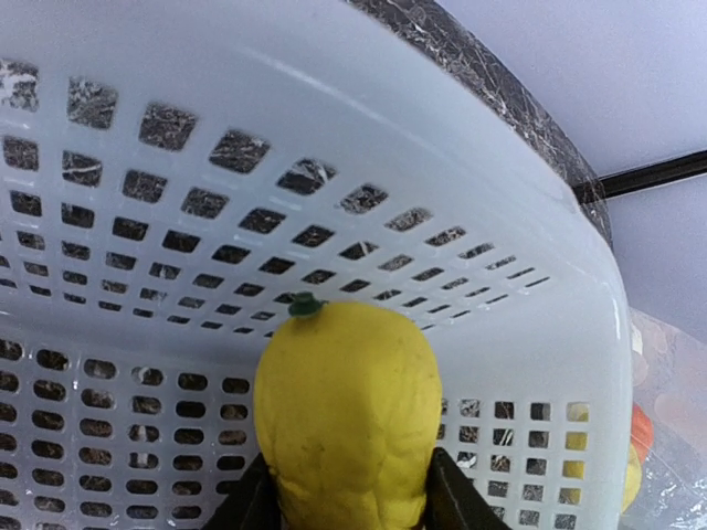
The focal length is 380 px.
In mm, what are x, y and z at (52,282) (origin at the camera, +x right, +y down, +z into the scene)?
(-74, 4, 77)

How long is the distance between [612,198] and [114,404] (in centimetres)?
78.2

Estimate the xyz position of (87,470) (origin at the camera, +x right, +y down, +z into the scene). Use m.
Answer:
(-0.080, 0.064, 0.088)

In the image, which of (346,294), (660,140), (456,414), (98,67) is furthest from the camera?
(660,140)

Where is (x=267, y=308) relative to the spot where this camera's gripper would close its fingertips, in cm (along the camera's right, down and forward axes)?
(-2.3, -4.3, 0.7)

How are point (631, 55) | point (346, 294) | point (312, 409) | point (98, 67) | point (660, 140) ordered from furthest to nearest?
point (660, 140), point (631, 55), point (346, 294), point (312, 409), point (98, 67)

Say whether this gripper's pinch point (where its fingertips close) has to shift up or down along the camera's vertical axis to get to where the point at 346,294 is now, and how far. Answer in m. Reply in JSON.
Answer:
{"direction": "up", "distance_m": 0.047}

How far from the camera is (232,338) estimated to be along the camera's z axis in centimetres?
11.7

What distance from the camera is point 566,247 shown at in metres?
0.081

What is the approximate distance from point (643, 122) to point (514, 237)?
575mm

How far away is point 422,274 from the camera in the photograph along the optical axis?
0.088 metres

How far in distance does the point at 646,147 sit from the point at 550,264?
0.621m

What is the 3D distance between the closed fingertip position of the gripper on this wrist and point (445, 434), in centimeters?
6.1

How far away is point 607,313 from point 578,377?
0.082 feet

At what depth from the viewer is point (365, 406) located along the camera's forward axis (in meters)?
0.064

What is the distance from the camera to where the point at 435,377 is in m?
0.076

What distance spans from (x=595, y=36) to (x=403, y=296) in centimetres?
43.3

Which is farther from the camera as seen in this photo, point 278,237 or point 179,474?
point 179,474

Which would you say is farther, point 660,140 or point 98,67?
point 660,140

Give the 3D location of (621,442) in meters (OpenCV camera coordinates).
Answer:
(0.095, 0.060, 0.096)

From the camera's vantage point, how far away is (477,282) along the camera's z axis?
9.4cm

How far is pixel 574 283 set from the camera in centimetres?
9.6

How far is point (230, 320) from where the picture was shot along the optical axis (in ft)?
0.344

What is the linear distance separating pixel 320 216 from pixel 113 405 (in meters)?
0.092

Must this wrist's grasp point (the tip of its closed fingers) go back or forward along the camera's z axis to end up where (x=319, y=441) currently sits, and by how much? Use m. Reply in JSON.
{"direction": "back", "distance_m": 0.027}

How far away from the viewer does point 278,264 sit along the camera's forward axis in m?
0.079

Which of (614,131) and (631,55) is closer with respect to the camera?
(631,55)
